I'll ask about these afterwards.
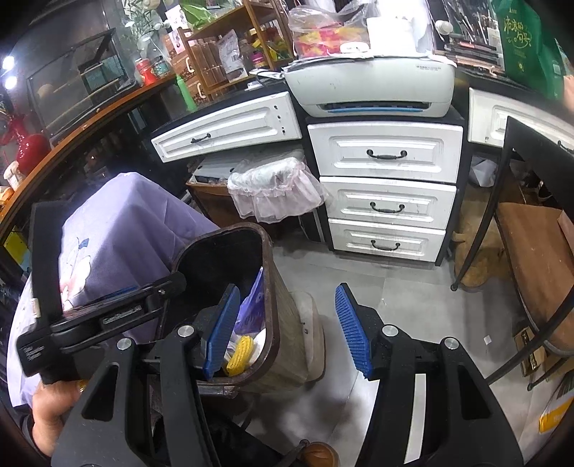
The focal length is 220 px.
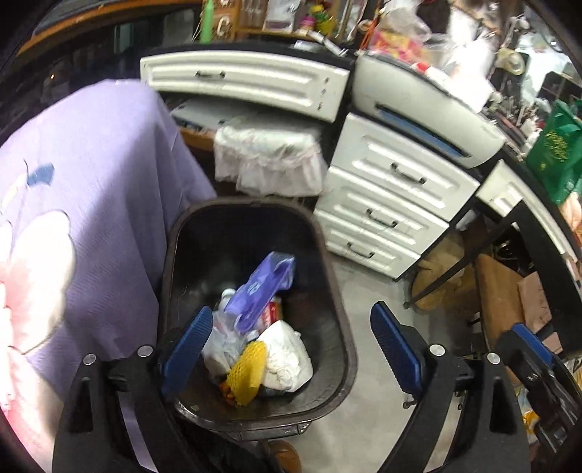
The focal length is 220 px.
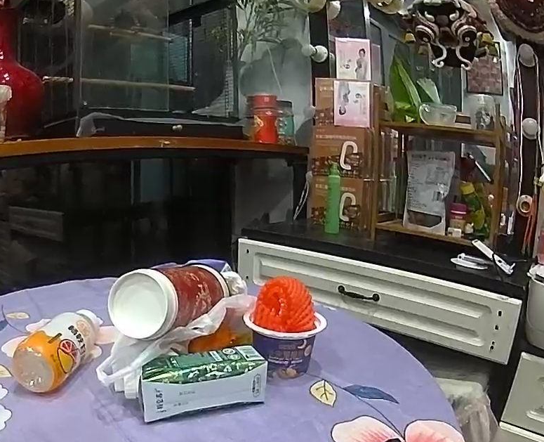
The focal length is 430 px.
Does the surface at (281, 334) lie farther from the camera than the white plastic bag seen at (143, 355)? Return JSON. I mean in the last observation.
{"estimate": true}

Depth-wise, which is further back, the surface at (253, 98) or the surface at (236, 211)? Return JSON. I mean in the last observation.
{"estimate": "surface at (236, 211)"}

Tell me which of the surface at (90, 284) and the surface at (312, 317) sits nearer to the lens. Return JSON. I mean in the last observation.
{"estimate": "surface at (312, 317)"}

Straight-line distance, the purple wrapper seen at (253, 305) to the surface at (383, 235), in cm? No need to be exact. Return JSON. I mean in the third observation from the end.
{"estimate_cm": 52}

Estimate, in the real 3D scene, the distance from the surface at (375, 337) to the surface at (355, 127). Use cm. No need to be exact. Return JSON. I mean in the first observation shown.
{"estimate_cm": 55}

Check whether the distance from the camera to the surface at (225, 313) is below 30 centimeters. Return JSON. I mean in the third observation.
{"estimate": false}

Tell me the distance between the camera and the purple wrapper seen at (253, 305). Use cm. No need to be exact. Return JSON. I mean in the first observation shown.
{"estimate_cm": 45}

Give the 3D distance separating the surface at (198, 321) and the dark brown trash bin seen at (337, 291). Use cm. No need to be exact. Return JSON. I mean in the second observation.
{"estimate_cm": 20}

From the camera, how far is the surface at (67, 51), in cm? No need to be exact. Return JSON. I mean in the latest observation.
{"estimate_cm": 96}

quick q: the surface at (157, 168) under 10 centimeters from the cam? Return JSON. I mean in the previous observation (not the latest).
{"estimate": false}

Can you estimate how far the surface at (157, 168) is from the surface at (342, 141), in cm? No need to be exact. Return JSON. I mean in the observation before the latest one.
{"estimate_cm": 51}

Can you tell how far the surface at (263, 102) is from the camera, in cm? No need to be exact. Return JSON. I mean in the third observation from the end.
{"estimate_cm": 55}

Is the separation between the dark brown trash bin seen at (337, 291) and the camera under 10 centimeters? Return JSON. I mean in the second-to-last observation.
{"estimate": false}

